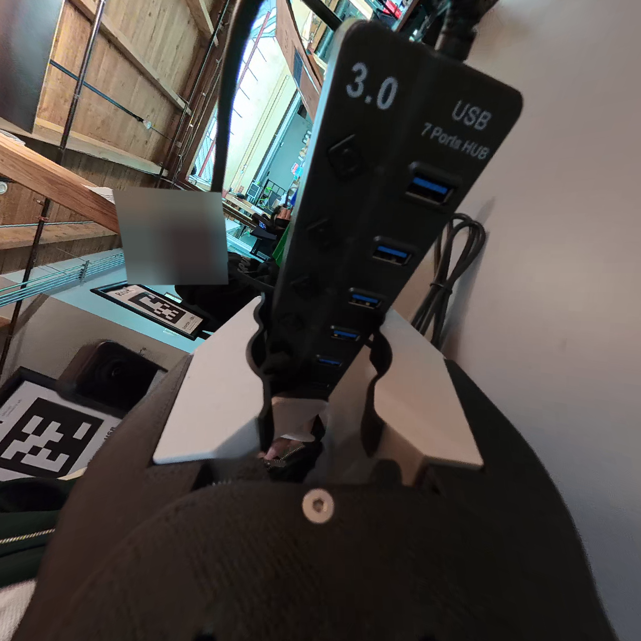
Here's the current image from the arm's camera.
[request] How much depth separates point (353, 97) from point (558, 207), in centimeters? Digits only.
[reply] 9.3
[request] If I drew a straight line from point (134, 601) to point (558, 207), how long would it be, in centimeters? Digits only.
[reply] 22.8
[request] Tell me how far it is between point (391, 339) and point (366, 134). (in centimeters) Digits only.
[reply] 6.4
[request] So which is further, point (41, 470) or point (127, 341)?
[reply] point (127, 341)
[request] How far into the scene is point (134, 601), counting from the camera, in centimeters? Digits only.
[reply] 3.9
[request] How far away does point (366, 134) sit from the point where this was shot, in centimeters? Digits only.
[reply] 6.7
